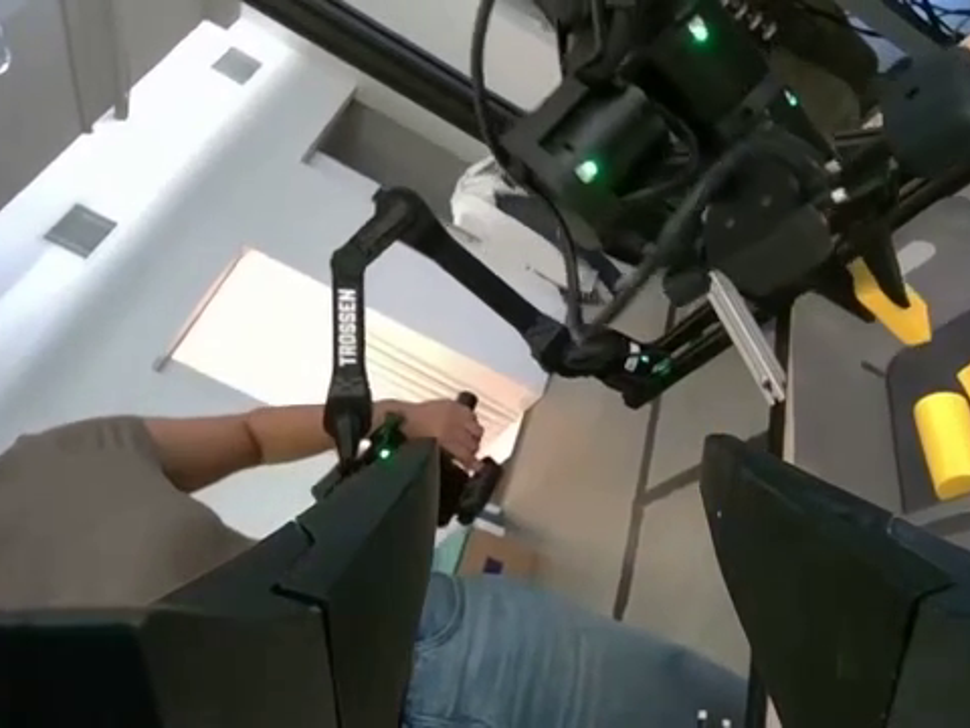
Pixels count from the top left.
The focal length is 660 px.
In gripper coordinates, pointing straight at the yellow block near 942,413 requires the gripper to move down.
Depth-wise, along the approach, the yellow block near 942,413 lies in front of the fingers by 24.9 centimetres.
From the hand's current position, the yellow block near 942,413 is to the right.
